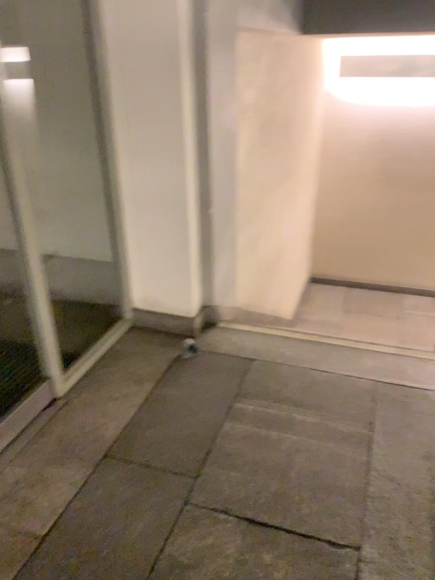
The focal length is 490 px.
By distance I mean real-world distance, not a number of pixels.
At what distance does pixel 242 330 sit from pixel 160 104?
1.18 meters

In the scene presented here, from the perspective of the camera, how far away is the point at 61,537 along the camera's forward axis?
4.87 feet

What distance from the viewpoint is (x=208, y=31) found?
208 centimetres

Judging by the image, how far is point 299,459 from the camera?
68.8 inches

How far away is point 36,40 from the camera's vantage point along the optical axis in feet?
7.75

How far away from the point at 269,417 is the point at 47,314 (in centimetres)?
103

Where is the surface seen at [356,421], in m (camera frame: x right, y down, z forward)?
(0.55, 0.55, 1.93)

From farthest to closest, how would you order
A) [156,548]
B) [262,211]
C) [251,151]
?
[262,211] → [251,151] → [156,548]

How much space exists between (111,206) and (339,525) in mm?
1819

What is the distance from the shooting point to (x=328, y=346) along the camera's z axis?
240 cm

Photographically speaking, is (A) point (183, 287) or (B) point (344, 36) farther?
(B) point (344, 36)

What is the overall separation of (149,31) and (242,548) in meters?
1.99

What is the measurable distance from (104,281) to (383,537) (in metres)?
1.91

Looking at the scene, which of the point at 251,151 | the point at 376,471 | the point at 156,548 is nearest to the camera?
the point at 156,548

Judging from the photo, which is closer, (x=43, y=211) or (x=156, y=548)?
(x=156, y=548)

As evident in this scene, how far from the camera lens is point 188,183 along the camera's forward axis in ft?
7.50

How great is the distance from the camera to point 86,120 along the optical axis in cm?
242

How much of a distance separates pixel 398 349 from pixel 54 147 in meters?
2.00

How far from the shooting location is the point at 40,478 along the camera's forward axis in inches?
66.7

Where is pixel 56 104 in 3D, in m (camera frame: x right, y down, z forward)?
(-0.79, -0.88, 2.39)

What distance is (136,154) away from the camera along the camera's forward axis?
7.28ft

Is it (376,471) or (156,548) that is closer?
(156,548)

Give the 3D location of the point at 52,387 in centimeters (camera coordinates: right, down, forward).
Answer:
(-70, 44, 206)
